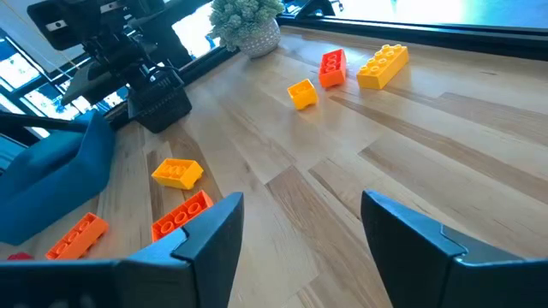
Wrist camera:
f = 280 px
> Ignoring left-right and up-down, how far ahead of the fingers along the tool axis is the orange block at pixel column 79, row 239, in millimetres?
179 mm
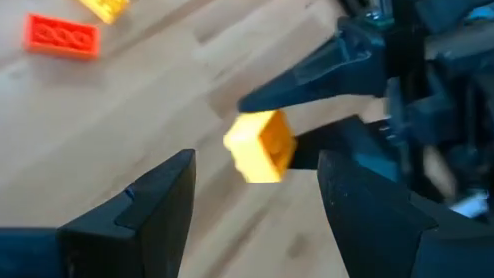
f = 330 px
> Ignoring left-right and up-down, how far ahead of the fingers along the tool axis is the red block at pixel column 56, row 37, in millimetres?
226 mm
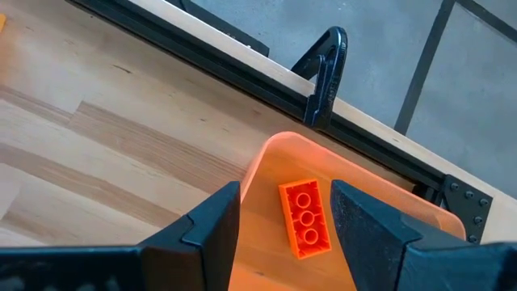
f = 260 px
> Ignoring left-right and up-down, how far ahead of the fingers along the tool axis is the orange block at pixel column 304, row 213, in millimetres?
105 mm
